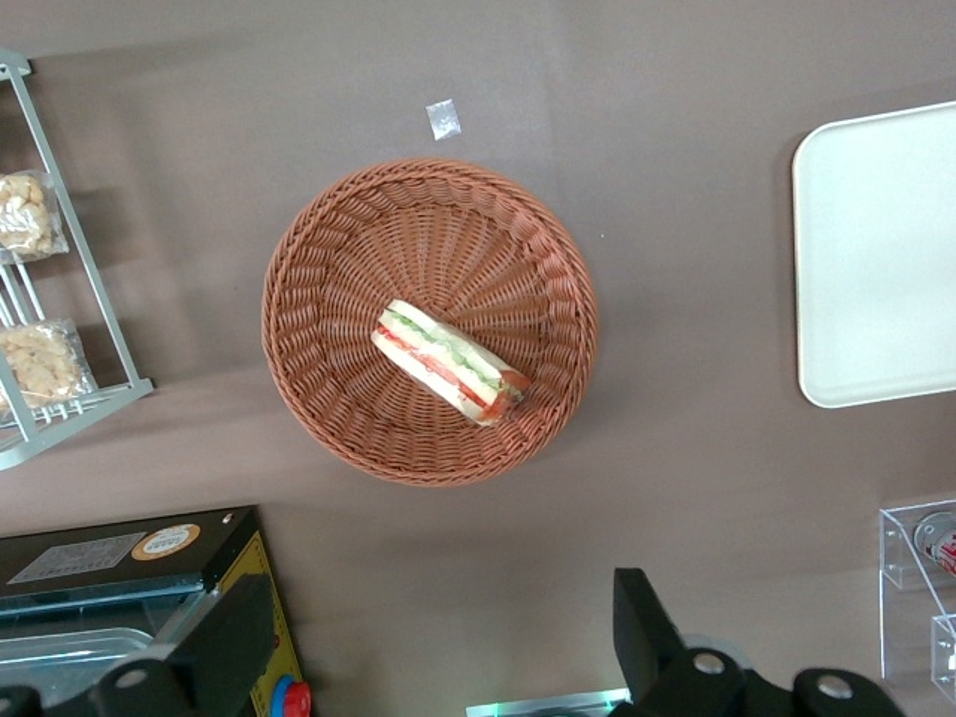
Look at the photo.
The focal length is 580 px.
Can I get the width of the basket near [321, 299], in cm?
29.4 cm

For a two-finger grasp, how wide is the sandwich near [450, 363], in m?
0.053 m

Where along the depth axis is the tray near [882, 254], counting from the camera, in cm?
53.1 cm

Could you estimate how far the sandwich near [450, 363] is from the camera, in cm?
47.3 cm

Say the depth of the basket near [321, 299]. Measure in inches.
21.5 in

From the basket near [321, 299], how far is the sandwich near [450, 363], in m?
0.158 m

